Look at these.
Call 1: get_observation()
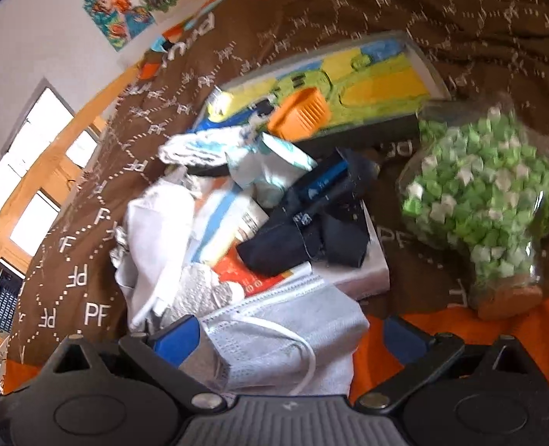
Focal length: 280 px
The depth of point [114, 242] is 32.2 centimeters.
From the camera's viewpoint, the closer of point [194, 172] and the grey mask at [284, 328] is the grey mask at [284, 328].
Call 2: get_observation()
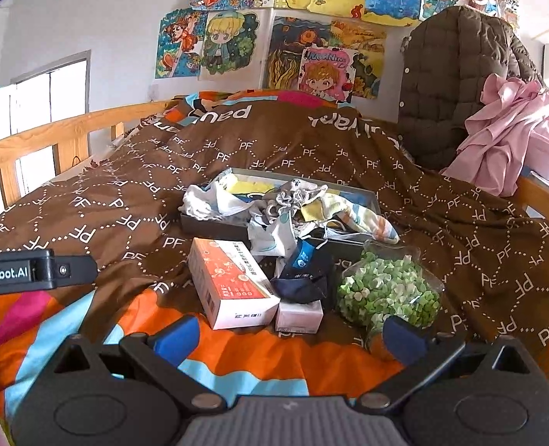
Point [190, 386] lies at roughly 5.9 centimeters from the camera.
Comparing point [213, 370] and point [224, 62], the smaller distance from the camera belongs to point [213, 370].
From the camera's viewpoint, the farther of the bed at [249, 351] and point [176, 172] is point [176, 172].
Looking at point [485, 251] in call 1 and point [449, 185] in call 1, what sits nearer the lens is point [485, 251] in call 1.
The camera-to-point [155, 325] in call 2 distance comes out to 27.5 centimeters.
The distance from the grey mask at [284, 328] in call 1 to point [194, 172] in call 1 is 23.0 centimeters.
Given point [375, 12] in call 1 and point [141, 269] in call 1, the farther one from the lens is point [375, 12] in call 1.
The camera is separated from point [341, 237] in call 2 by 43.6 centimeters.
